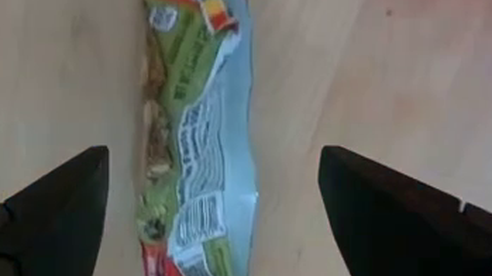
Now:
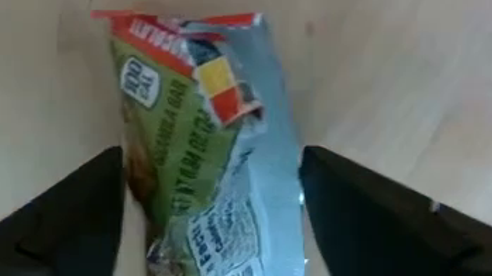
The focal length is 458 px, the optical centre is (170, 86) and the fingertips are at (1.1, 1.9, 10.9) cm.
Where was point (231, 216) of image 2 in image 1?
[207, 138]
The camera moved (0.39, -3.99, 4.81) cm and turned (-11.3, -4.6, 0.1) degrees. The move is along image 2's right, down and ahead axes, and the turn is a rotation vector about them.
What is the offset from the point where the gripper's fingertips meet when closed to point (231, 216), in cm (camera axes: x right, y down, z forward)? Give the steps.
In image 1: (207, 138)
Lens distortion: small
Corrected for the turn = (207, 138) rotated by (11.3, 4.6, -0.1) degrees = (244, 47)
Shift in y = 47 - 216 = -169 px
Pixels from centre = 47 - 86 = -39 px
Depth = (focal length * move down - pixels from centre * move ahead) / shift = (458 * (-3.99) - (-39) * 4.81) / (-169) = (-1827.42 - (-187.59)) / (-169) = -1639.83 / (-169) = 9.7 cm
Right of the camera = (x - centre x) * depth / focal length = (231 - 170) * 9.7 / 458 = 1.3 cm
Down from the camera = (y - centre y) * depth / focal length = (216 - 86) * 9.7 / 458 = 2.8 cm
Offset = (right, down, depth) - fingertips = (1.3, 2.8, 9.7) - (1.1, 1.9, 10.9) = (0.2, 0.9, -1.2) cm
Is that point where the fingertips would close? yes
